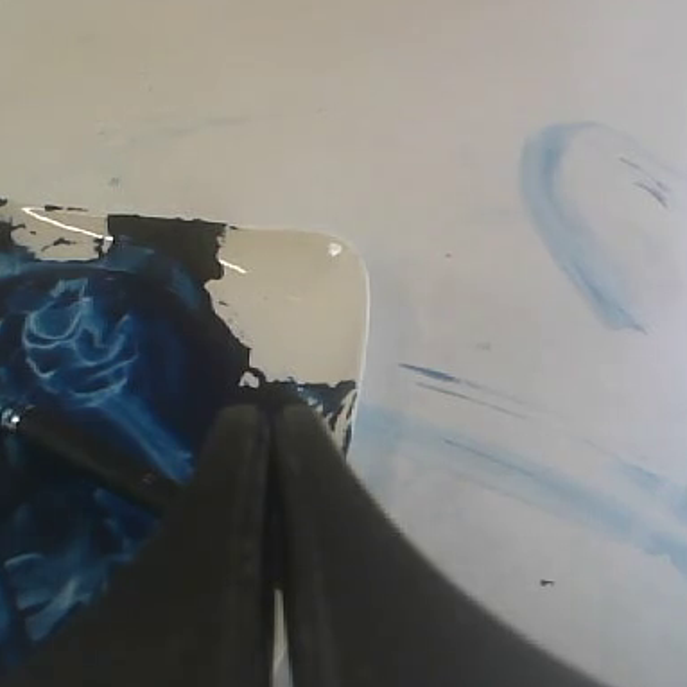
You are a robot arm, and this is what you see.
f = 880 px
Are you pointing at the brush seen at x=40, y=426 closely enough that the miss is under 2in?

no

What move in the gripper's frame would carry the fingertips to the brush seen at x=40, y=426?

left: 2.9in, down: 3.8in, forward: 6.7in

